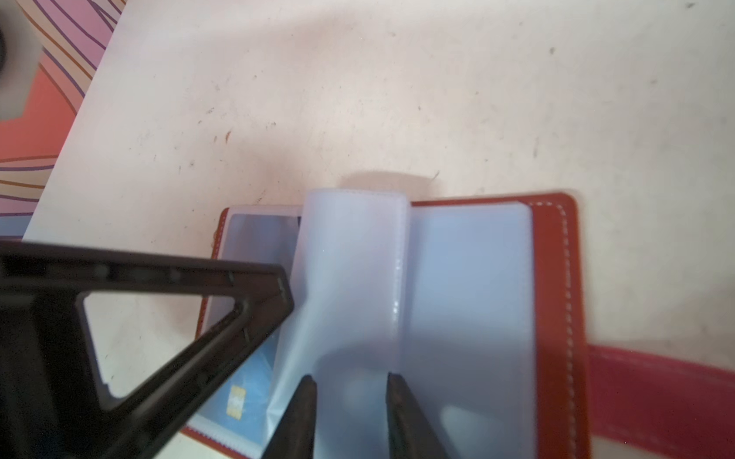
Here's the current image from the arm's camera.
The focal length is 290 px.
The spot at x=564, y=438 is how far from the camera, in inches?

3.2 inches

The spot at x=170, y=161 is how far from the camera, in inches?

8.2 inches

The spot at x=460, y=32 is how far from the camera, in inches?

5.1 inches

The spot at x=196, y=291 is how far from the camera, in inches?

3.0 inches

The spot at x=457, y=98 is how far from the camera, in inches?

4.8 inches

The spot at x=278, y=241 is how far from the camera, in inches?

5.1 inches

